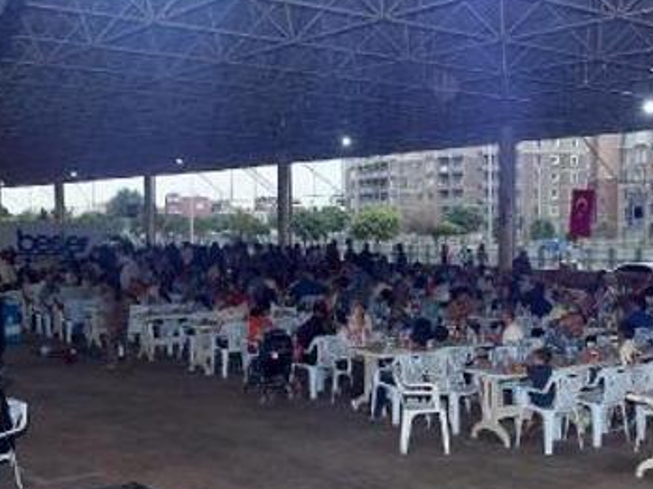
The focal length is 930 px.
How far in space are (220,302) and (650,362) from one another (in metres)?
7.73

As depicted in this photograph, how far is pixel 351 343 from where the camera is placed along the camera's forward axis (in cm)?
1095

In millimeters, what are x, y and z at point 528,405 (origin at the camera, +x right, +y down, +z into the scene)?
(1899, 1525, 8583)

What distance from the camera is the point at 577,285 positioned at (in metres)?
26.2

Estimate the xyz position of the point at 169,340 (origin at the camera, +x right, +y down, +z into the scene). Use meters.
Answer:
(-2.42, 1.52, 15.14)

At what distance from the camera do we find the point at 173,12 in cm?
1509

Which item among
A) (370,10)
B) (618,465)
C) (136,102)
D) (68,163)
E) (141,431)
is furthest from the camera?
(68,163)

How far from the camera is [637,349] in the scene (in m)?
9.80

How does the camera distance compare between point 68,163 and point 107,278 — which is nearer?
point 107,278

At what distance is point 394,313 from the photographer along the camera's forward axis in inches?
491

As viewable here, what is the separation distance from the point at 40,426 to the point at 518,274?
10914 mm

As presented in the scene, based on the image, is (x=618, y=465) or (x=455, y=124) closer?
(x=618, y=465)

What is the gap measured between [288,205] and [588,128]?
1292 centimetres

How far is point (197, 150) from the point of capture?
39014 millimetres

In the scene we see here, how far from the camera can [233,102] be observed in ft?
81.9

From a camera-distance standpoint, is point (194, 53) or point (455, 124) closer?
point (194, 53)

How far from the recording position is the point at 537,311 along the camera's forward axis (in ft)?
45.9

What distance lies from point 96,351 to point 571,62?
32.6 ft

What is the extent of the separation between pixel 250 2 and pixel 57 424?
8.34 meters

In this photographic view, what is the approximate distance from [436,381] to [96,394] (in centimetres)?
486

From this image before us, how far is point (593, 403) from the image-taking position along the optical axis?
332 inches

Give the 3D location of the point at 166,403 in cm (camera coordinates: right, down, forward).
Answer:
(-185, 188, 1127)

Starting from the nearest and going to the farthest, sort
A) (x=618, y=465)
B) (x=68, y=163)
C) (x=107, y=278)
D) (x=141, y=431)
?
(x=618, y=465) → (x=141, y=431) → (x=107, y=278) → (x=68, y=163)
